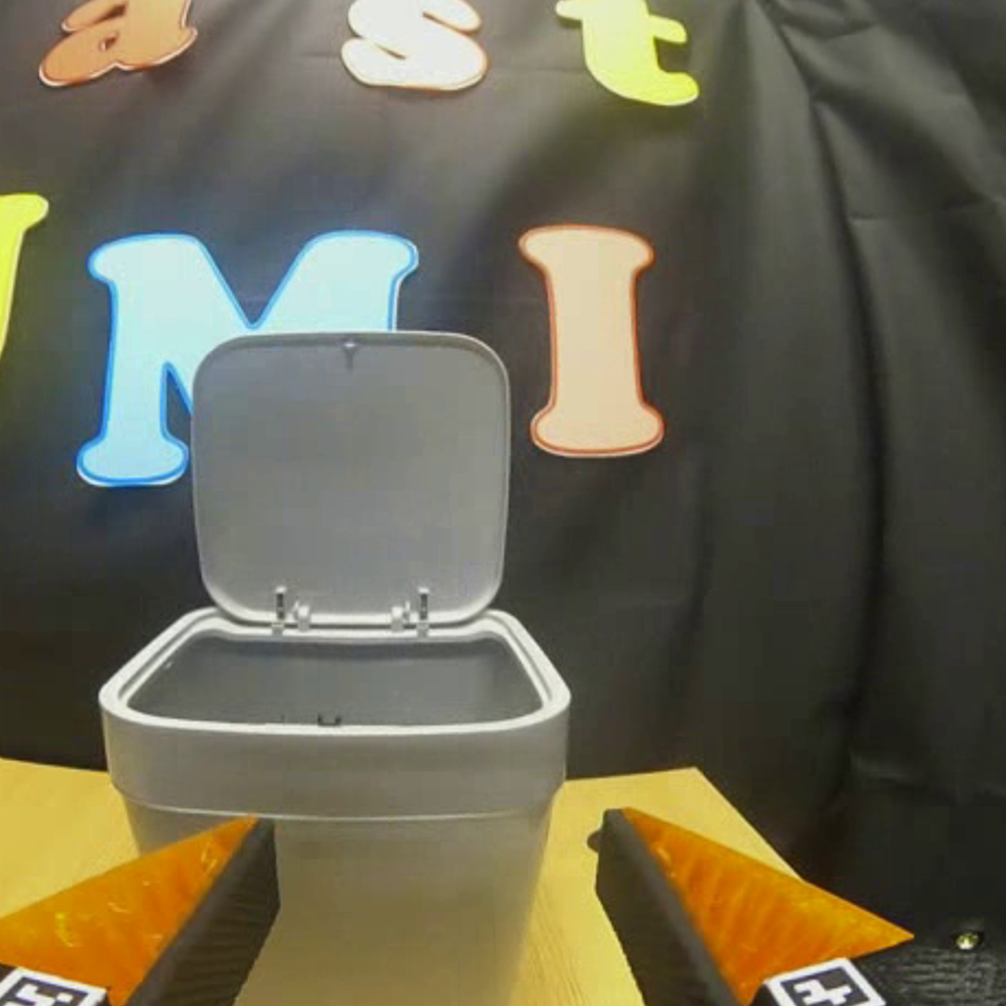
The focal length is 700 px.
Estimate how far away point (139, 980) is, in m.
0.073
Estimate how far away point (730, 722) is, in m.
0.757
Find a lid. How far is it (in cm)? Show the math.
Pixel: (345, 417)
Opposite edges: (191, 478), (507, 478)
Size in pixels = 507 − 191 = 316 px
Physical size ≈ 19.8 cm
Distance from the camera = focal length × physical size ÷ size in pixels = 700 × 19.8 ÷ 316 = 43.9 cm
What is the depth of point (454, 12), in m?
0.665
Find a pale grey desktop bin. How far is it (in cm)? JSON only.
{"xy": [336, 709], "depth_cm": 43.9}
